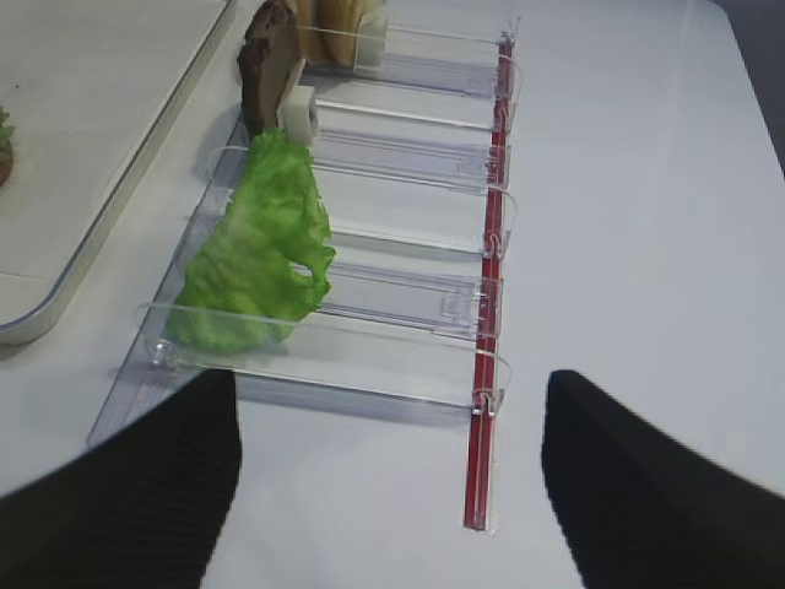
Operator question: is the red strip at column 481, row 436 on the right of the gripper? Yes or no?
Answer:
yes
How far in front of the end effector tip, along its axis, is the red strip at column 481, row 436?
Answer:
5.5 in
